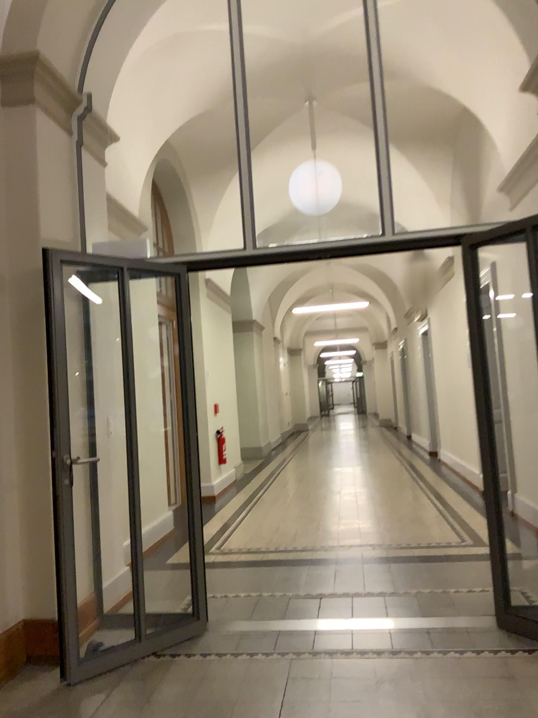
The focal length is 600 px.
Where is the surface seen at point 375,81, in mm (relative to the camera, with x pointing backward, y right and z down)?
(-3555, 643, -1610)

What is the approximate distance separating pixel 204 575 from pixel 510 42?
14.4 feet

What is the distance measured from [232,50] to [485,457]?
284 cm

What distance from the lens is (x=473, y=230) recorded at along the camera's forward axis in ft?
10.4

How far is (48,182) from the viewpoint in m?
3.53

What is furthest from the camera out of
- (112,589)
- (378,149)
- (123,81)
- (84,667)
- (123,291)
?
(123,81)

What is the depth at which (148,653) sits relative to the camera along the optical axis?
3025 millimetres

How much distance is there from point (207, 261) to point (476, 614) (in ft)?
8.23

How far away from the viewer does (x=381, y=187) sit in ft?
11.6

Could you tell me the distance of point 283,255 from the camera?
3.49 meters

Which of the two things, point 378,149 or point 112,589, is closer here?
point 378,149

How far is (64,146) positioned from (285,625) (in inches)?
122

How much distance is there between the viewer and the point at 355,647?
9.78 feet

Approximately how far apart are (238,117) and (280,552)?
323cm

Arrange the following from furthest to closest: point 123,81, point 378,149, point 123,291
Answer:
point 123,81 > point 378,149 > point 123,291

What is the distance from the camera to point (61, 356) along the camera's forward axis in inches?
117

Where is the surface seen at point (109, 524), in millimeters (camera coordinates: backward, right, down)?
(-3947, -1051, 1148)

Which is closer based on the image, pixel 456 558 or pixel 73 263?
pixel 73 263

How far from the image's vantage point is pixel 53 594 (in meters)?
3.13

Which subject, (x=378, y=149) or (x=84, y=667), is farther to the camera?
(x=378, y=149)

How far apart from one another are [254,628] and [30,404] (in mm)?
1754

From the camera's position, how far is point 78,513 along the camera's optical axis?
11.1ft

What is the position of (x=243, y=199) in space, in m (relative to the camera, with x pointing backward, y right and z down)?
(-3.61, -0.15, -0.92)
